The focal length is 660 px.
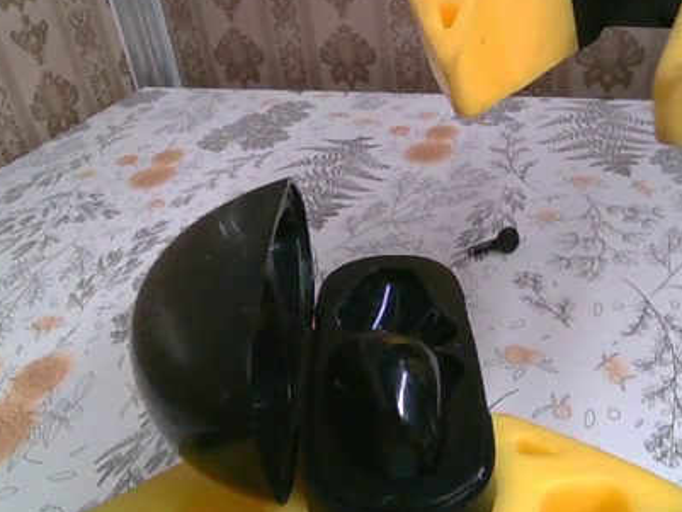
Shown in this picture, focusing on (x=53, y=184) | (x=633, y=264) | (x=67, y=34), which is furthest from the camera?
(x=67, y=34)

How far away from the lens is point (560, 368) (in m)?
0.325

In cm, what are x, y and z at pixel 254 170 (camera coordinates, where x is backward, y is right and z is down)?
(-56.4, -7.2, -7.2)

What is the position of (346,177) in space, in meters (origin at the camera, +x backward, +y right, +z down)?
(-0.531, 0.005, -0.063)

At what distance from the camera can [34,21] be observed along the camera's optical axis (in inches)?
26.90

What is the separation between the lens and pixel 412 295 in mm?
95

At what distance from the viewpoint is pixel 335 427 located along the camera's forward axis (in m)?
0.070

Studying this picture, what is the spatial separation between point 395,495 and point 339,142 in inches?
21.44

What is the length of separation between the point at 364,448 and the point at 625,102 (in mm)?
598

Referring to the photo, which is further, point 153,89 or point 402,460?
point 153,89

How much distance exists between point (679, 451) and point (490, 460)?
25.2 cm

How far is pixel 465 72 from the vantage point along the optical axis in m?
0.127

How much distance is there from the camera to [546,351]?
0.337m

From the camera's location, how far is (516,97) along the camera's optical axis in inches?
24.57

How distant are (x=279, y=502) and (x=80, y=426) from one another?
12.08 inches

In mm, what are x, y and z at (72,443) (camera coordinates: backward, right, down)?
(-333, -128, 89)

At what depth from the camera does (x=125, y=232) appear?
50.6 cm

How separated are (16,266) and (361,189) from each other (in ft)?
0.830

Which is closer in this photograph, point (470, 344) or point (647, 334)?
point (470, 344)

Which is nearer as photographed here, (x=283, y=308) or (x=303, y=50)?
(x=283, y=308)

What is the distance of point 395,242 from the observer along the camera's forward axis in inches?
17.42

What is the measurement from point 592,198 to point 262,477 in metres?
0.436

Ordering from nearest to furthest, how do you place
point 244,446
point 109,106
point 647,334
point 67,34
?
point 244,446 < point 647,334 < point 67,34 < point 109,106
